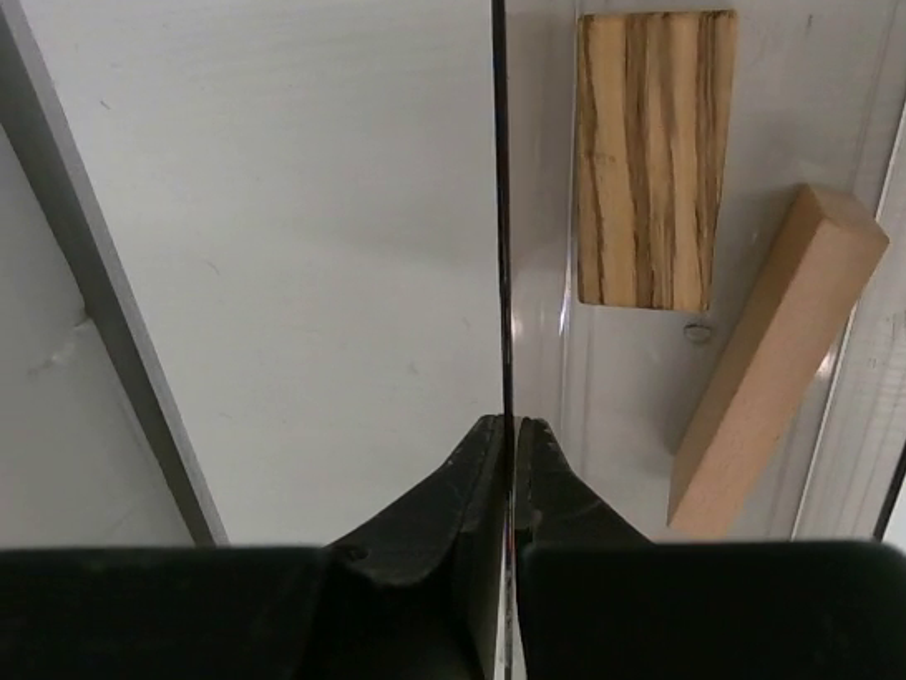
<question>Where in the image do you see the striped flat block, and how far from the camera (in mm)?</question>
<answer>(652, 160), 130 millimeters</answer>
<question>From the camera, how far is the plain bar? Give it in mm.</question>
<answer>153 millimeters</answer>
